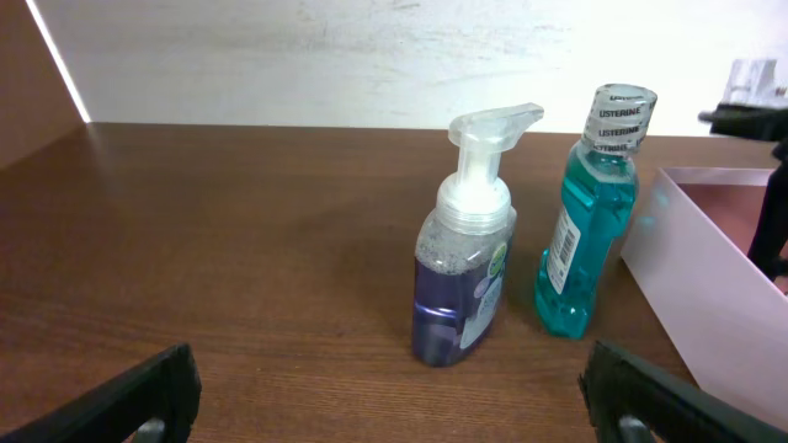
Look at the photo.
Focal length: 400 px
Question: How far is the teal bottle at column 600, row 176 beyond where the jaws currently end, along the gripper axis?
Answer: 151mm

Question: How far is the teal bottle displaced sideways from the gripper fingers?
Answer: 120mm to the right

